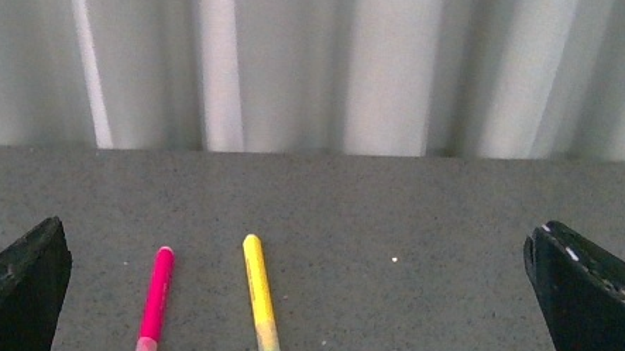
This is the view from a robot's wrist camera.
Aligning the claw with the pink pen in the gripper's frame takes 78 mm to the left and 284 mm down.
